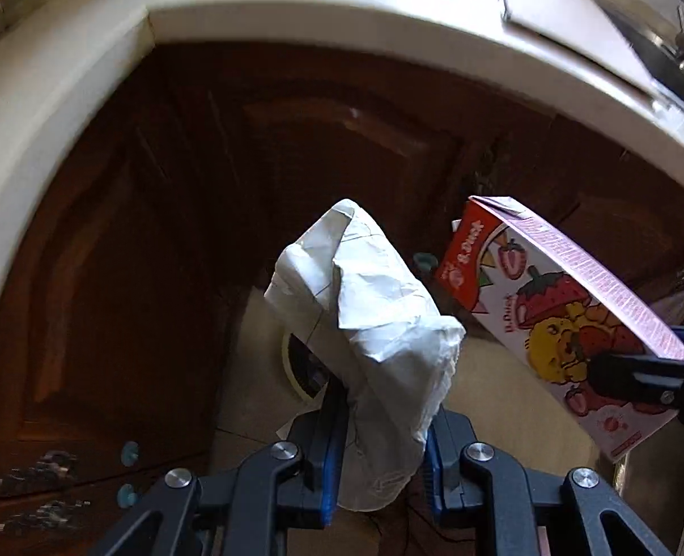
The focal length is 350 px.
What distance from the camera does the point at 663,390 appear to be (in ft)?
0.27

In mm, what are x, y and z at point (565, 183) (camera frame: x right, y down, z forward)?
(221, -99, 290)

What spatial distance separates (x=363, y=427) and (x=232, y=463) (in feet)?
2.61

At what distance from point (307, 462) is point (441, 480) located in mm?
31

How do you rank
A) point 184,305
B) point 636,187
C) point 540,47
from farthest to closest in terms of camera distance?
point 184,305 > point 636,187 > point 540,47

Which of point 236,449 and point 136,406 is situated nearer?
point 136,406

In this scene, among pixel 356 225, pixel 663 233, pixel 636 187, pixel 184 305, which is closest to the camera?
pixel 356 225

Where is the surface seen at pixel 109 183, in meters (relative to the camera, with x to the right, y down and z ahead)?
(-0.211, -0.087, 0.255)

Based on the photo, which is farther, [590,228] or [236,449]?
[236,449]

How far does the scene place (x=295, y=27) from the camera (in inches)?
8.10

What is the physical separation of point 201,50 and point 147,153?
119 mm

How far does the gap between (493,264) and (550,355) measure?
0.05 meters

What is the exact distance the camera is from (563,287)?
126mm

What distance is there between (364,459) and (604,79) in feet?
0.98

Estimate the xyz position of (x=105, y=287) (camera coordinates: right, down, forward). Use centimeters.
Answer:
(-23.5, 0.5, 28.7)

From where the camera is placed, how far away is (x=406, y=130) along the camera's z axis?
0.29 m

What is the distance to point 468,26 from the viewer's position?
0.18 meters

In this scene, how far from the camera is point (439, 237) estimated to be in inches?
16.86

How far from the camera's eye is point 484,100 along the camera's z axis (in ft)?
0.76

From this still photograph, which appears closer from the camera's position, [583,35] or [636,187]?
[583,35]

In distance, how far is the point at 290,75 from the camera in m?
0.26

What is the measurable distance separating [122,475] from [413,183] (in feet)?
1.61

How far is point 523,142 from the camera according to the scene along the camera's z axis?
0.828 feet
